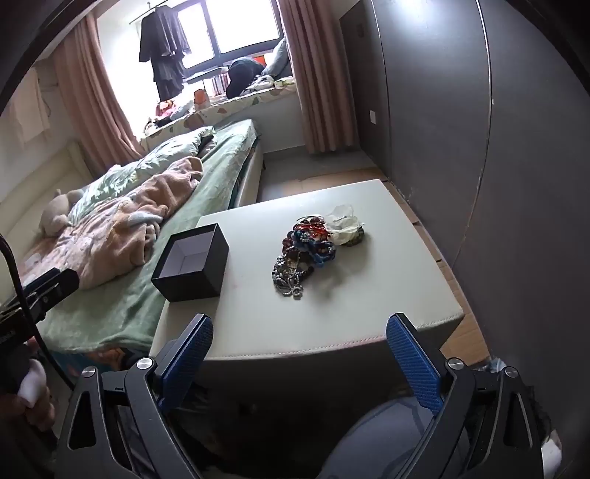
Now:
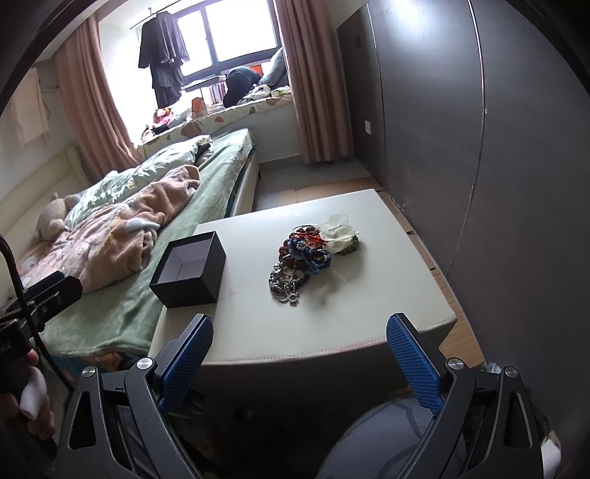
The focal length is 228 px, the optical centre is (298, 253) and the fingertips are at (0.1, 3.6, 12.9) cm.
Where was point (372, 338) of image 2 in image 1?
[377, 334]
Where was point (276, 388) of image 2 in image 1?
[280, 382]
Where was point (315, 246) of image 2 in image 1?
[319, 238]
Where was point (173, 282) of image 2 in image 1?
[175, 276]
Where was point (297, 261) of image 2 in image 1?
[301, 253]
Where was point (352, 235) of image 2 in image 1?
[357, 226]
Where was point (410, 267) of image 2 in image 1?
[416, 259]
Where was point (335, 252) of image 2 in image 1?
[340, 244]
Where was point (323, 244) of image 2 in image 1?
[327, 236]
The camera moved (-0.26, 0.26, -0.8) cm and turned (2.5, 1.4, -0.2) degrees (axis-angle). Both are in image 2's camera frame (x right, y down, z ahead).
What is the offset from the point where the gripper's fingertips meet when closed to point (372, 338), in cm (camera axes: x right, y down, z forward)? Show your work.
Match in image 1: (377, 334)
Lens distortion: small
With the camera's turn undone = (377, 334) rotated by (-2.5, -1.4, 0.2) degrees = (372, 345)
Parallax in y = 345 − 338 = 7 px, too small to triangulate
Depth by eye ≈ 23.9 cm
Right of the camera ≈ 8.6 cm
Down from the camera ≈ 9.8 cm
From the fingertips = (right, down, depth) − fingertips = (8.6, 9.8, 23.9) − (0.1, 3.6, 12.9) = (8.5, 6.2, 11.0) cm
Would closing now pinch that exact spot? no
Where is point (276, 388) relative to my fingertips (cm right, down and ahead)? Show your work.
Match in image 1: (280, 382)
Lens distortion: too large to triangulate
Depth by eye ≈ 31.8 cm
Right of the camera ≈ -3.5 cm
Down from the camera ≈ 21.6 cm
From the fingertips = (right, down, depth) − fingertips = (-3.5, 21.6, 31.8) − (0.1, 3.6, 12.9) = (-3.6, 18.0, 18.9) cm
Would closing now pinch that exact spot? no
